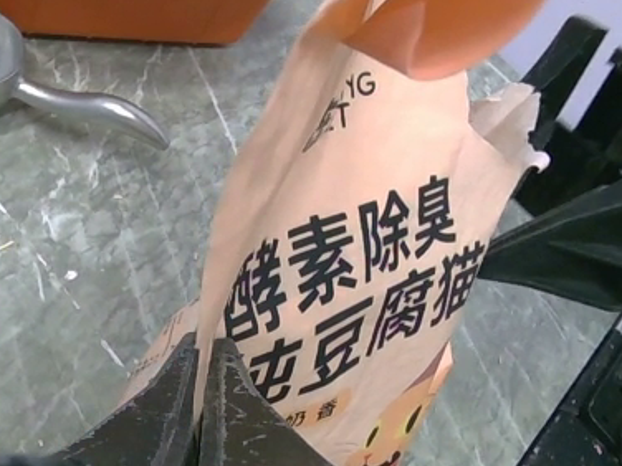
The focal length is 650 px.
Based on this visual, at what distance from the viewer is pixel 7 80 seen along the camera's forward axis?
356mm

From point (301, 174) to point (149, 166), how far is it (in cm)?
27.8

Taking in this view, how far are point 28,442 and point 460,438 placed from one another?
0.262m

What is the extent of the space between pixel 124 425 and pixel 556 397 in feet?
1.484

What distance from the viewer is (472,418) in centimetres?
43.0

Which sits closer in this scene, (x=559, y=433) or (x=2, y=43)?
(x=2, y=43)

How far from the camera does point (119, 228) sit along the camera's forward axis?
0.382 metres

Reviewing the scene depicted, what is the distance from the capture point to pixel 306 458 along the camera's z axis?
79mm

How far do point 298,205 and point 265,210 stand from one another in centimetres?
2.1

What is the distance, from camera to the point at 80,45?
0.456 m

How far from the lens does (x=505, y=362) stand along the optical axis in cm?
47.6

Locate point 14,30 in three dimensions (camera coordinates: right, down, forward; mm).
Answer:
(-179, -123, 379)

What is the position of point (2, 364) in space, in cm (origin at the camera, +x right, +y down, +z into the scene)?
(-15.2, 6.5, 30.1)

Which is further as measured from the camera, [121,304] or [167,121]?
[167,121]

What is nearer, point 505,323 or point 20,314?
point 20,314

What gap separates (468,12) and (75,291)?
25.7 centimetres

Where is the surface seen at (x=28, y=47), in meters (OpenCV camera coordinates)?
(-0.193, -0.128, 0.431)

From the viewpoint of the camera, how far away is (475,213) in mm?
229

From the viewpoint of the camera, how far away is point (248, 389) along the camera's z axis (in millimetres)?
105

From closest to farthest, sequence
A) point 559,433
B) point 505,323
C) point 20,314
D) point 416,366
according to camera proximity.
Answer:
point 416,366 < point 20,314 < point 559,433 < point 505,323

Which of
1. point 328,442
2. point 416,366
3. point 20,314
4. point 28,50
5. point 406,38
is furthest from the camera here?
point 28,50

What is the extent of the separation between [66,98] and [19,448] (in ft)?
0.658

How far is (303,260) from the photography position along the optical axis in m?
0.168
